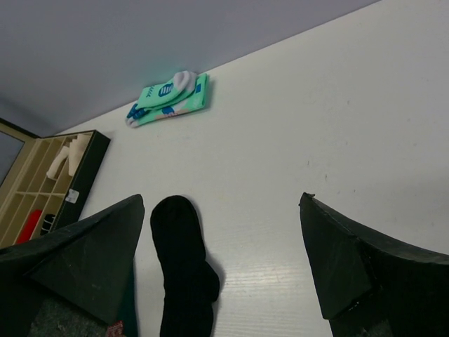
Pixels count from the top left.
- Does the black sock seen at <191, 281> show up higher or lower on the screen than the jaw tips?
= lower
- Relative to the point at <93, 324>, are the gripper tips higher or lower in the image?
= higher
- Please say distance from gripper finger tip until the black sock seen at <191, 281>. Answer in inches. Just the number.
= 12.2
